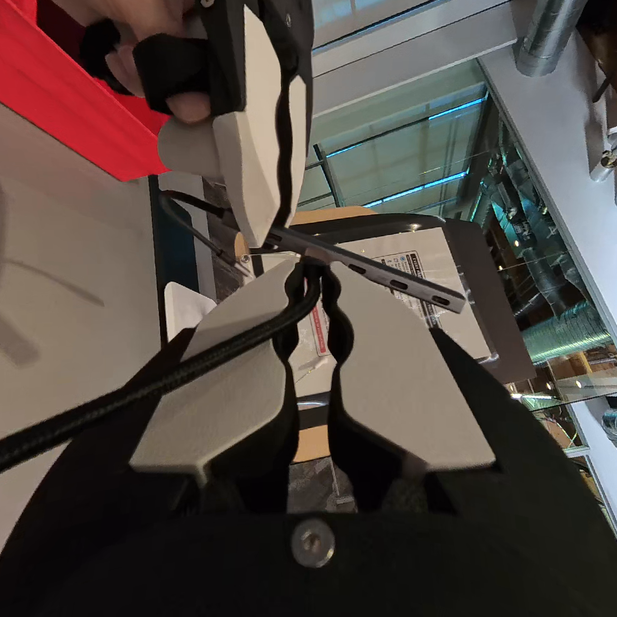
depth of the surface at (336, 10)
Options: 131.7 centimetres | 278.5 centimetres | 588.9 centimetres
278.5 centimetres
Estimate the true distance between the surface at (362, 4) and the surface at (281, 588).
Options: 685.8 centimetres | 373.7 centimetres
373.7 centimetres
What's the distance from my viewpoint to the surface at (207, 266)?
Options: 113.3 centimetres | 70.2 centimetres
70.2 centimetres
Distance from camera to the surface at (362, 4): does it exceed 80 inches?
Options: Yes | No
Yes
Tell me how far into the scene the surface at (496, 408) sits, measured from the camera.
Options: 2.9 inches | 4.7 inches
2.9 inches
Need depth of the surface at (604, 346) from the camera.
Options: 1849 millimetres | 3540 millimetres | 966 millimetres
3540 millimetres
